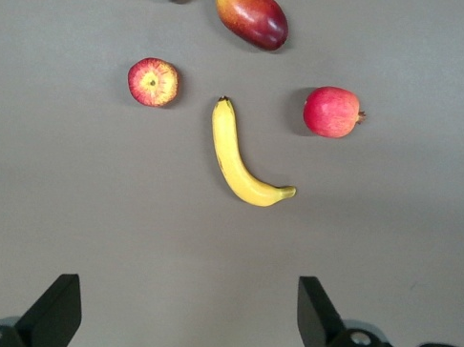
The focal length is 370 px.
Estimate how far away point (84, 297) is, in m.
0.66
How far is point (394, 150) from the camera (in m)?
0.58
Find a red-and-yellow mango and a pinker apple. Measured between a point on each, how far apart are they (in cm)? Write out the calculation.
Red-and-yellow mango: pixel (252, 13), depth ≈ 51.0 cm
Pinker apple: pixel (332, 112), depth ≈ 51.2 cm
Offset across the image ≈ 17.6 cm
Depth offset = 51.2 - 51.0 = 0.2 cm
Distance = √(offset across the image² + depth offset²) = √(17.6² + 0.2²) = 17.6 cm
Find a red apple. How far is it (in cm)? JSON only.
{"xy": [154, 81], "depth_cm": 52.5}
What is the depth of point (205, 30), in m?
0.57
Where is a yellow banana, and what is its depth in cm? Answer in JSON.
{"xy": [238, 156], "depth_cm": 57.1}
